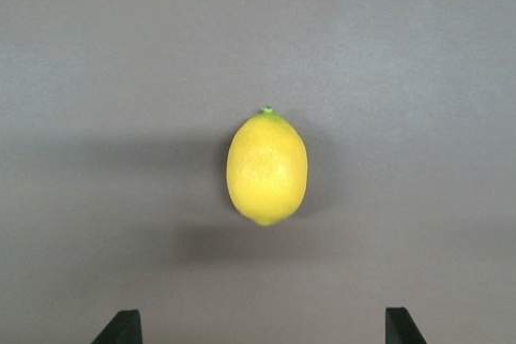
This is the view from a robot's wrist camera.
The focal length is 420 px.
Input: How far must the end effector move forward until its tips are level with the lemon near x=266, y=156, in centimetres?
Output: about 14.6 cm
